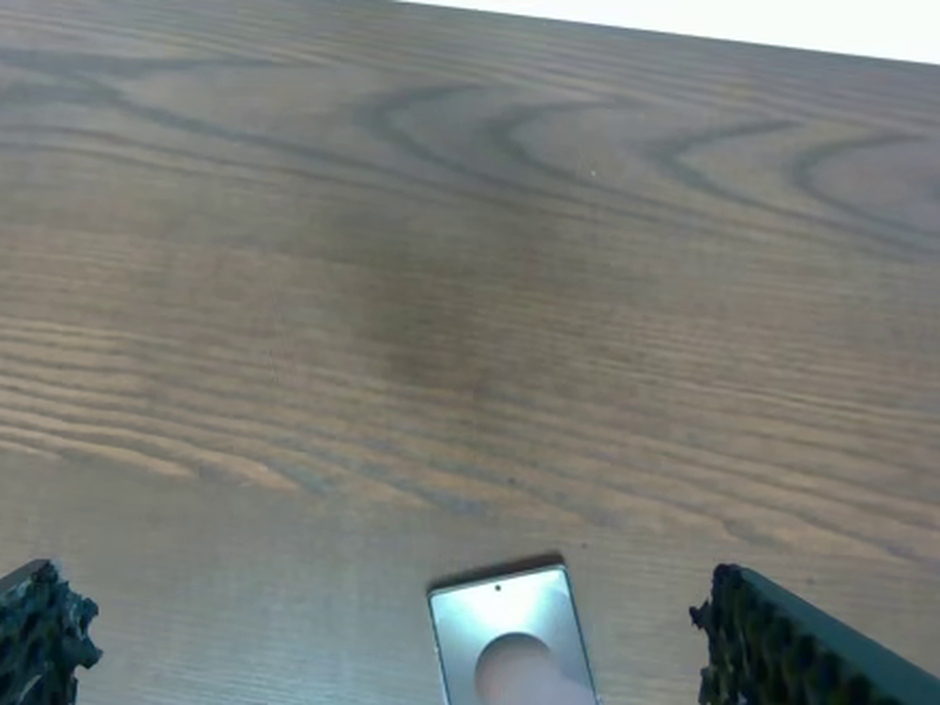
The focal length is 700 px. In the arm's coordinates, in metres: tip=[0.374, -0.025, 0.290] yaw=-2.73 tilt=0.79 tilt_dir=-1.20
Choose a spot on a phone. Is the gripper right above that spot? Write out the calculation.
Phone: pixel (517, 658)
Where the gripper would land: (384, 600)
Offset right in the picture ~ 0.070 m
Offset up in the picture ~ -0.029 m
Picture right, in the arm's axes = (cos(yaw), sin(yaw)) = (cos(-2.73), sin(-2.73)) = (-0.916, -0.400)
Picture up, in the arm's axes = (-sin(yaw), cos(yaw)) = (0.400, -0.916)
Move = offset right * picture right + offset up * picture up = 0.070 * (-0.916, -0.400) + (-0.029) * (0.400, -0.916) = (-0.076, -0.001) m
New position = tip + move = (0.374, -0.025) + (-0.076, -0.001) = (0.298, -0.026) m
Distance to move = sqrt((-0.076)**2 + (-0.001)**2) = 0.076 m
Lined up (within 0.02 m)? 0.076 >= 0.02, so no
